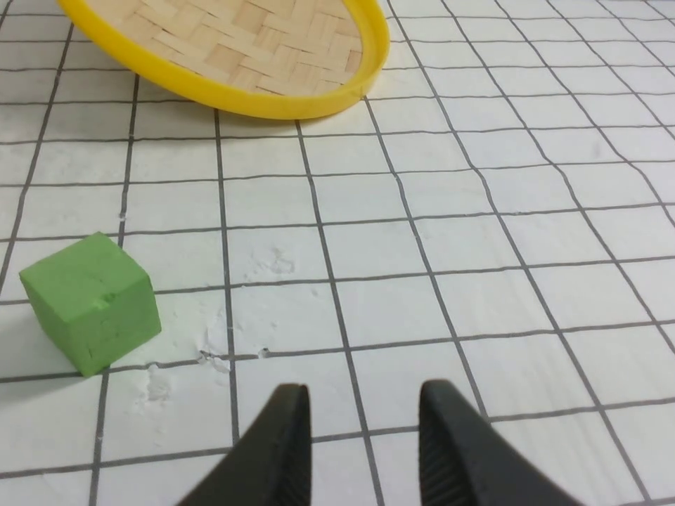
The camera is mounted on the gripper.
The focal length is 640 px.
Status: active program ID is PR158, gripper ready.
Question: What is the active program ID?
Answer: PR158

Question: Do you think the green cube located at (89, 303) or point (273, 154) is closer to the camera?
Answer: The green cube located at (89, 303)

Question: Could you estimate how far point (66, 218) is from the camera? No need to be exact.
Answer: 308 mm

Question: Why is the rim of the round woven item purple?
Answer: The rim of the round woven item is actually yellow, not purple.

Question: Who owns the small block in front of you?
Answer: I can't tell from the photo.

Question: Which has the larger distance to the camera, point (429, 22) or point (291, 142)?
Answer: Point (429, 22)

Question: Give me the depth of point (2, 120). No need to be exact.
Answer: 363 mm

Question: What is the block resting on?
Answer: The block is resting on a white surface marked with a grid of dark lines.

